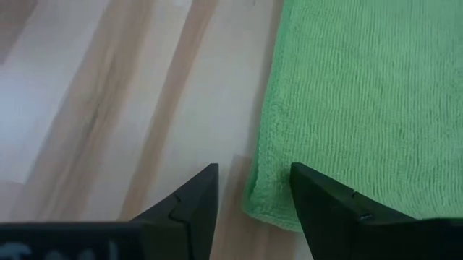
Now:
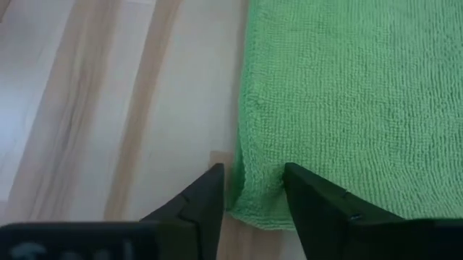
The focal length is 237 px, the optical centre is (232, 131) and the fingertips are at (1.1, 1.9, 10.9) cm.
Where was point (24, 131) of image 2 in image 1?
[48, 118]
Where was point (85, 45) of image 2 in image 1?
[117, 42]
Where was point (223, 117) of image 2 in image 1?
[248, 123]
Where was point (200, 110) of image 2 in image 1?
[226, 115]
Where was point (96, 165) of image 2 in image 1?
[118, 158]
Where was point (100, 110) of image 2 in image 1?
[127, 105]
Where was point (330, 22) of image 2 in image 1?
[353, 43]
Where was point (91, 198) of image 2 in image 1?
[110, 192]
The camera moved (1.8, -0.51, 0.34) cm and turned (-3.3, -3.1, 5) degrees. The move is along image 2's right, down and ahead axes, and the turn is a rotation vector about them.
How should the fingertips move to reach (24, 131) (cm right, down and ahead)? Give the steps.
Same point in image 1: (48, 118)
Lens distortion: small
Without the rotation = (48, 118) rotated by (3.3, 3.1, -5) degrees = (66, 120)
Disparity in x = 66 − 24 = 42 px
Pixels from centre = 66 − 232 = -166 px
Depth = (focal length × move right − pixels from centre × move ahead) / disparity = (237 × 1.8 − (-166) × 0.34) / 42 = (426.6 − (-56.44)) / 42 = 483.04 / 42 = 11.5 cm
Right of the camera = (x − centre x) × depth / focal length = (24 − 232) × 11.5 / 237 = -10.1 cm
Down from the camera = (y − centre y) × depth / focal length = (131 − 131) × 11.5 / 237 = 0.0 cm
From the fingertips = (right, down, depth) − fingertips = (-10.1, 0.0, 11.5) − (1.1, 1.9, 10.9) = (-11.2, -1.9, 0.6) cm
Would closing now pinch that exact spot? no
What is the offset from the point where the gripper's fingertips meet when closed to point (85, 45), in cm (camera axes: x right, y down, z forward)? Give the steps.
Same point in image 1: (117, 42)
Lens distortion: small
Without the rotation = (117, 42) rotated by (3.3, 3.1, -5) degrees = (122, 38)
Disparity in x = 122 − 85 = 37 px
Pixels from centre = 122 − 232 = -110 px
Depth = (focal length × move right − pixels from centre × move ahead) / disparity = (237 × 1.8 − (-110) × 0.34) / 37 = (426.6 − (-37.4)) / 37 = 464 / 37 = 12.5 cm
Right of the camera ≈ -7.9 cm
Down from the camera ≈ -4.6 cm
From the fingertips = (right, down, depth) − fingertips = (-7.9, -4.6, 12.5) − (1.1, 1.9, 10.9) = (-9.0, -6.5, 1.6) cm
Would closing now pinch that exact spot? no
